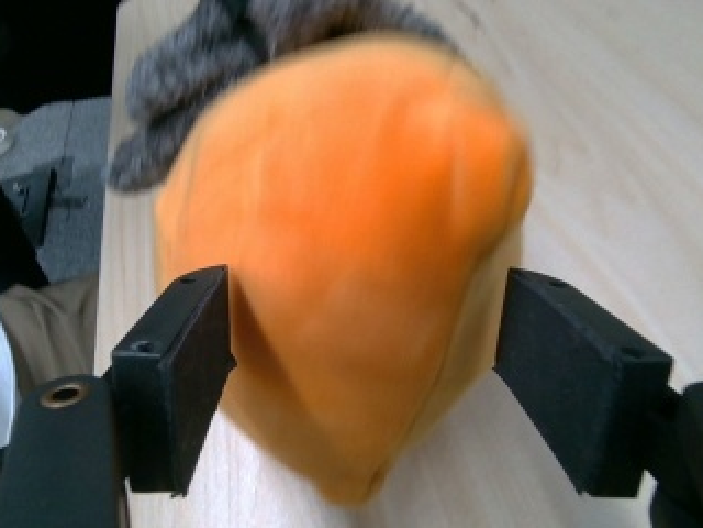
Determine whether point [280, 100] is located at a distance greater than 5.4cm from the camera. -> Yes.
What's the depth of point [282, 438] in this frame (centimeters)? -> Point [282, 438] sits 11.7cm from the camera.
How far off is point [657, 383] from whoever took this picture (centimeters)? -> Relative to the camera, point [657, 383] sits at a depth of 7.0cm.
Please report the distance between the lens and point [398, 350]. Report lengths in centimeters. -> Point [398, 350] lies at roughly 9.8cm from the camera.
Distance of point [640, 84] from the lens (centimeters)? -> The camera is separated from point [640, 84] by 28.3cm.
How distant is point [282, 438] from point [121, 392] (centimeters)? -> In the real scene, point [121, 392] and point [282, 438] are separated by 6.0cm, point to point.
